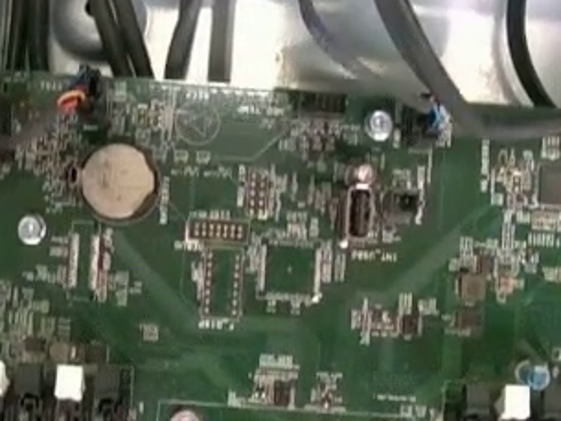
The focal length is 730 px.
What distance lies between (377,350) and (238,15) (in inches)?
4.25

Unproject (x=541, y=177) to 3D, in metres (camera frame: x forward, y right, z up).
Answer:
(0.211, 0.073, 0.009)

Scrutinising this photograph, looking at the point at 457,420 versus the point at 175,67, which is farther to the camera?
the point at 175,67

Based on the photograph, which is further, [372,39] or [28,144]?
[372,39]

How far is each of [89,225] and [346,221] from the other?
0.232 feet

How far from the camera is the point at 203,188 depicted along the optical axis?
0.205 m

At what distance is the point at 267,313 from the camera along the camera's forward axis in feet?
0.659

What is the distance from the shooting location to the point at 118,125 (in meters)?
0.207

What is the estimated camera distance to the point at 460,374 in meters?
0.201

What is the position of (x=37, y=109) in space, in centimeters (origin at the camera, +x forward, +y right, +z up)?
(20.6, -6.8, 2.8)

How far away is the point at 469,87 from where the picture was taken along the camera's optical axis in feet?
0.740

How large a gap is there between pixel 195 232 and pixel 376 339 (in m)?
0.058

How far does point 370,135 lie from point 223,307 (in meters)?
0.063

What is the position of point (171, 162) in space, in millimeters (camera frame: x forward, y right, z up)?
(206, -30, 13)

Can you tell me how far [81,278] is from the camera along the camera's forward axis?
0.200 metres

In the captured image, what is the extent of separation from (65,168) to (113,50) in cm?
3.9

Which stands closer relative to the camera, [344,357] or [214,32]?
[344,357]

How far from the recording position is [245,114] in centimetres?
20.9

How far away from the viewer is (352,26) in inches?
8.99

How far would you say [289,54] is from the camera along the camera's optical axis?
0.226 metres
